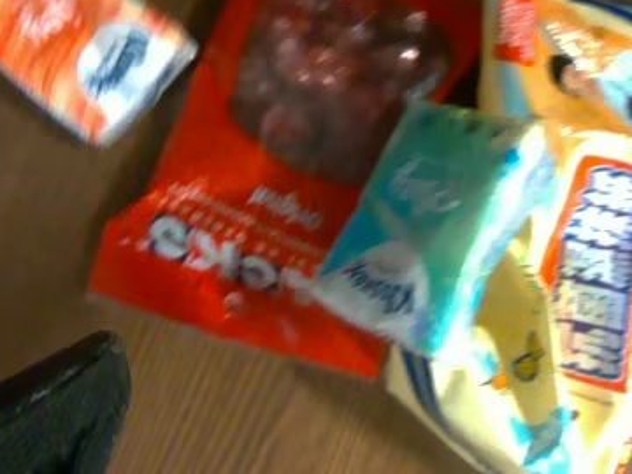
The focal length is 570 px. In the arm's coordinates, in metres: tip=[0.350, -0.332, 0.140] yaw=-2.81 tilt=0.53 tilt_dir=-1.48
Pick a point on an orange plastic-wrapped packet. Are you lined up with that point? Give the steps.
Orange plastic-wrapped packet: pixel (65, 32)
Where the gripper would land: (365, 290)
Offset right in the image ~ -0.111 m
Offset up in the image ~ 0.090 m
Image right, in the arm's axes = (cos(yaw), sin(yaw)) = (cos(-2.81), sin(-2.81)) = (-0.946, -0.326)
Image up, in the arm's axes = (-sin(yaw), cos(yaw)) = (0.326, -0.946)
Move = offset right * image right + offset up * image up = -0.111 * (-0.946, -0.326) + 0.090 * (0.326, -0.946) = (0.134, -0.049) m
Target = tip + move = (0.350, -0.332) + (0.134, -0.049) = (0.484, -0.381) m
Distance to move = sqrt(0.134**2 + (-0.049)**2) = 0.143 m
Lined up (within 0.02 m)? 0.143 >= 0.02, so no
